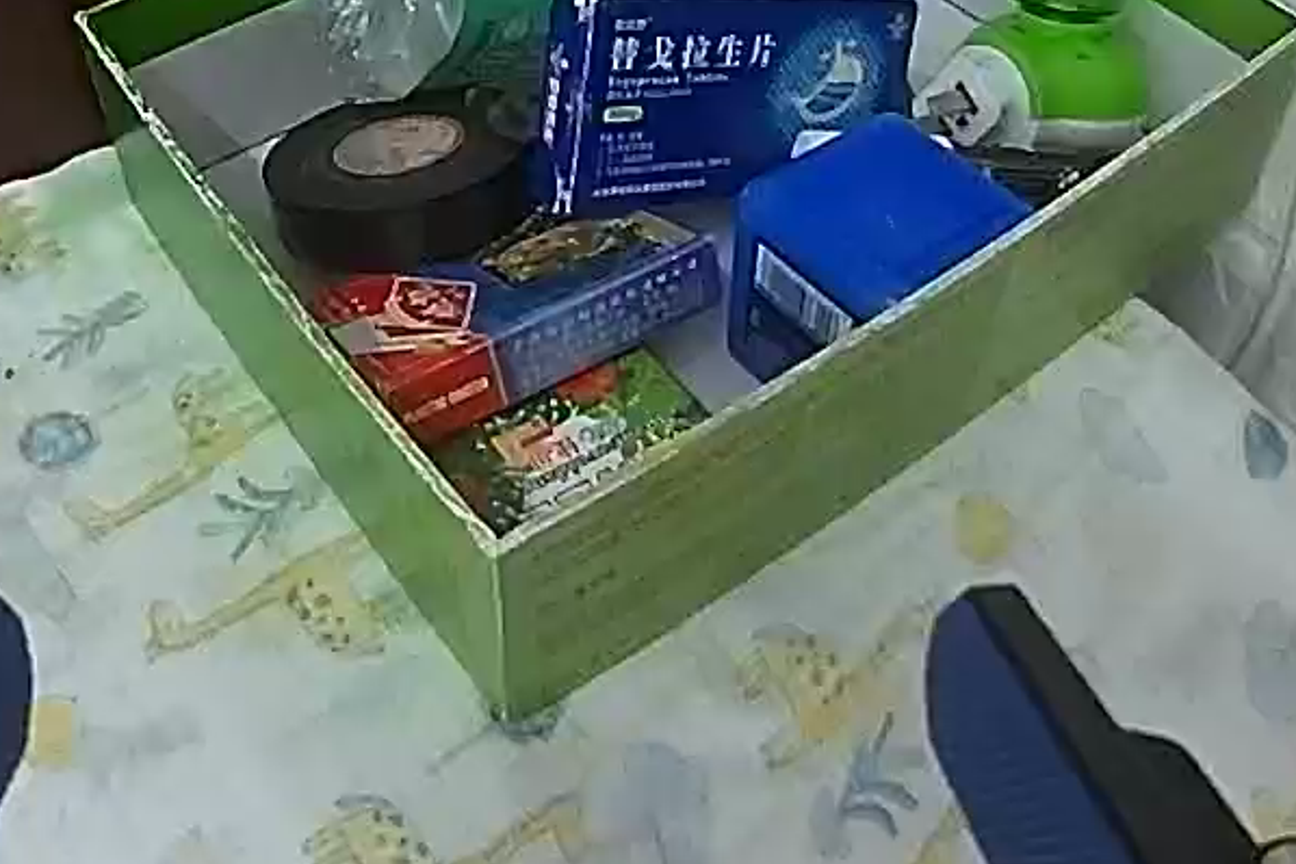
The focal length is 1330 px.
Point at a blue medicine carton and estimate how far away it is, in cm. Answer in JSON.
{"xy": [718, 92], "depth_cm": 32.5}
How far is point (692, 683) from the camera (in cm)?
26.8
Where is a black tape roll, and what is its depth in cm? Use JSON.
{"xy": [389, 176], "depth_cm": 33.7}
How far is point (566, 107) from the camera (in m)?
0.313
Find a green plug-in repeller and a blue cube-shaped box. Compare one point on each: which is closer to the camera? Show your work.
Green plug-in repeller: pixel (1065, 14), depth ~ 34.3 cm
Blue cube-shaped box: pixel (867, 241), depth ~ 28.2 cm
Compare the depths: 28.2 < 34.3
Answer: blue cube-shaped box
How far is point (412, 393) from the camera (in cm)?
28.4
